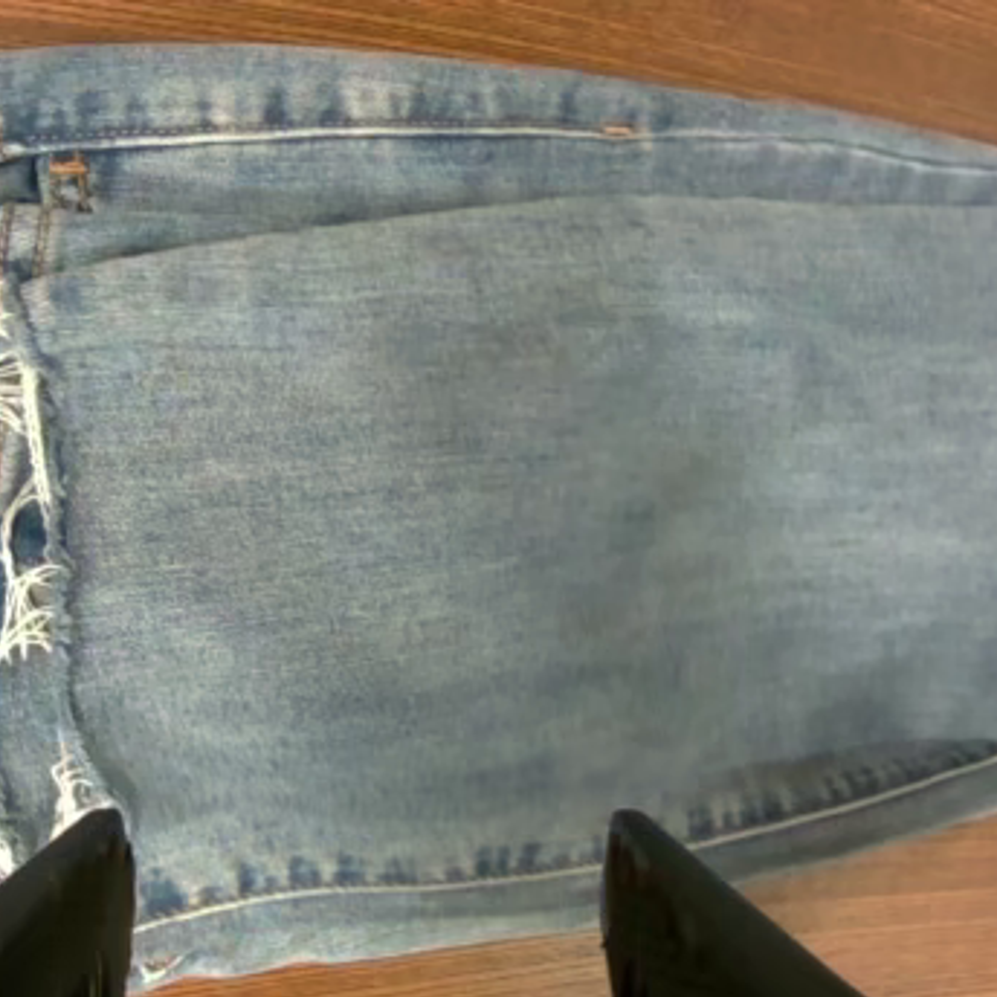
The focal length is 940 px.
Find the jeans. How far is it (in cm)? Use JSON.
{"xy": [436, 459], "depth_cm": 24.7}
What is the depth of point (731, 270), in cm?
26.4
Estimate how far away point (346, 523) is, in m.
0.243
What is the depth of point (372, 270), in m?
0.233
